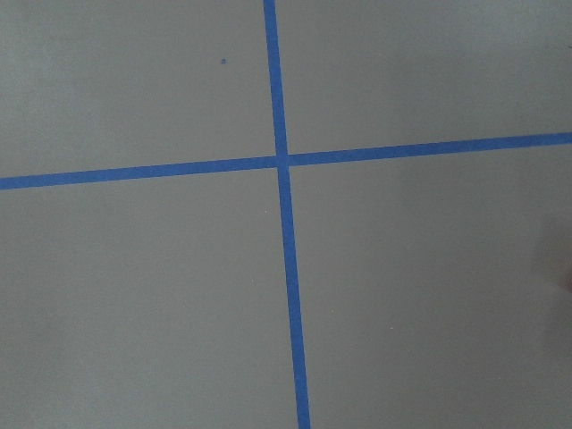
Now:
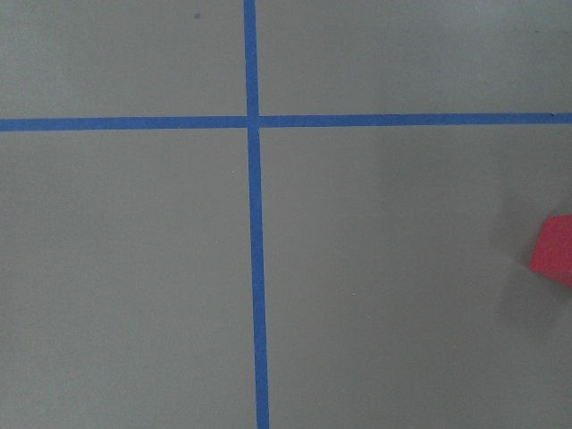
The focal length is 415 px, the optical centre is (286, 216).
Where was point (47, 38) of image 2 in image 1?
[84, 94]
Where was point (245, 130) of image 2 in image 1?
[275, 169]
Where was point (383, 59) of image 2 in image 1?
[410, 89]
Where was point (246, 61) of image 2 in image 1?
[272, 101]
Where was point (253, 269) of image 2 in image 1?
[289, 307]
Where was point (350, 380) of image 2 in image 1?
[393, 415]
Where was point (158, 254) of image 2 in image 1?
[197, 296]
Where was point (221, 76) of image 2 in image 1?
[249, 118]
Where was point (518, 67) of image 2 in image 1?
[552, 86]
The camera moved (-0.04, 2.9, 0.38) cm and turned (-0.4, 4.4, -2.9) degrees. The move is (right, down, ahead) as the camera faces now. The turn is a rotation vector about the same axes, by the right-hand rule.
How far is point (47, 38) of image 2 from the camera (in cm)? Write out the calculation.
In image 1: (84, 94)
Lens distortion: small
Without the rotation = (84, 94) rotated by (0.4, -4.4, 2.9) degrees = (49, 74)
Shift in y = 74 − 38 = 36 px
Pixels from centre = 74 − 216 = -142 px
Depth = (focal length × move down − pixels from centre × move ahead) ÷ shift = (415 × 2.9 − (-142) × 0.38) ÷ 36 = (1203.5 − (-53.96)) ÷ 36 = 1257.46 ÷ 36 = 34.9 cm
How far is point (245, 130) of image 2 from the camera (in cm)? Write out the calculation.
In image 1: (275, 169)
Lens distortion: small
Without the rotation = (275, 169) rotated by (0.4, -4.4, 2.9) degrees = (245, 165)
Shift in y = 165 − 130 = 35 px
Pixels from centre = 165 − 216 = -51 px
Depth = (focal length × move down − pixels from centre × move ahead) ÷ shift = (415 × 2.9 − (-51) × 0.38) ÷ 35 = (1203.5 − (-19.38)) ÷ 35 = 1222.88 ÷ 35 = 34.9 cm
